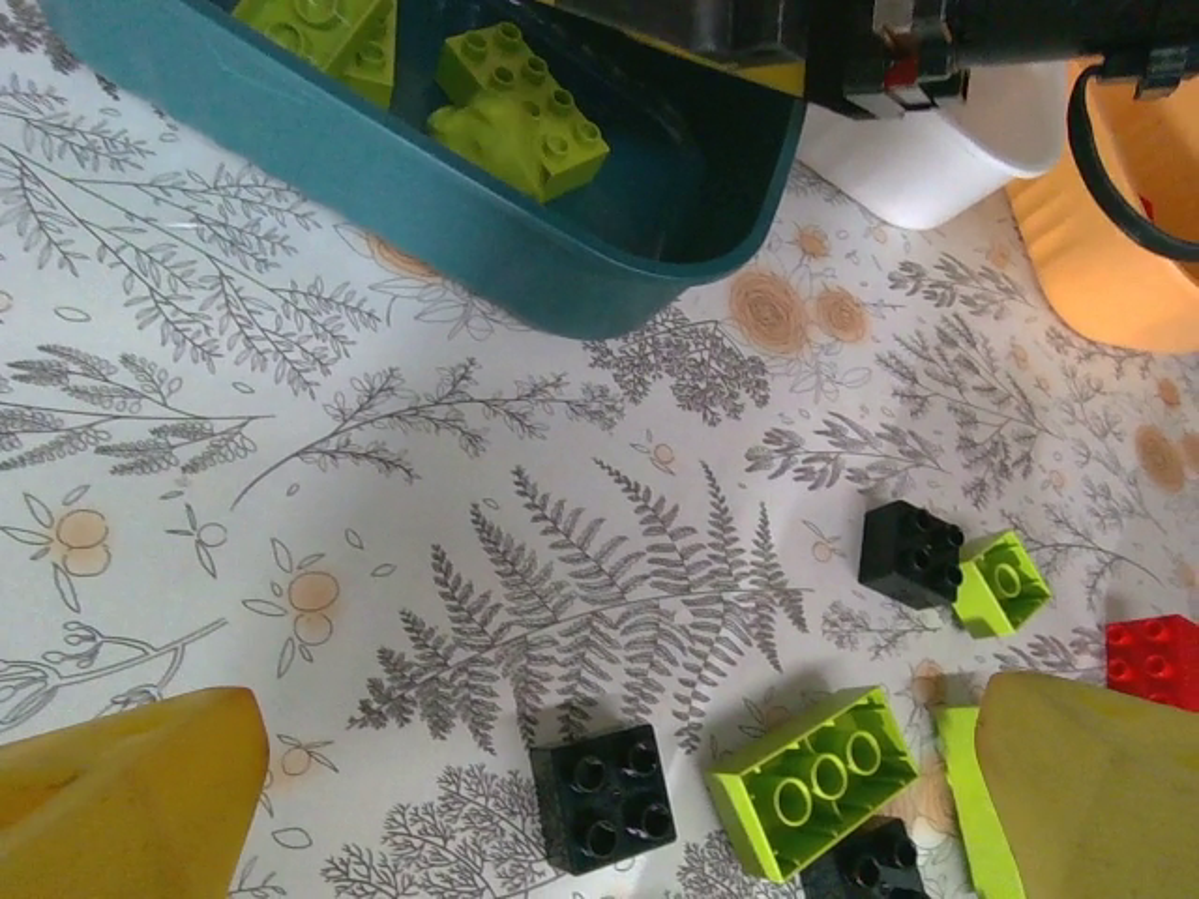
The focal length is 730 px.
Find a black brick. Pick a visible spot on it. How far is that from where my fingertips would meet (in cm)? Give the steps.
Where the fingertips would meet: at (619, 717), depth ~ 9.4 cm
Black brick: at (600, 804), depth ~ 19.2 cm
Ahead = object depth - fingertip depth = 19.2 - 9.4 = 9.8 cm
Right of the fingertips ~ -0.3 cm
Down from the fingertips ~ 5.9 cm
Distance = sqrt(ahead**2 + right**2 + down**2) = sqrt(9.8**2 + (-0.3)**2 + 5.9**2) = 11.4 cm
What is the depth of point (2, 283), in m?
0.195
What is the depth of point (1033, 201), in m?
0.405
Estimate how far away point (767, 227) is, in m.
0.229
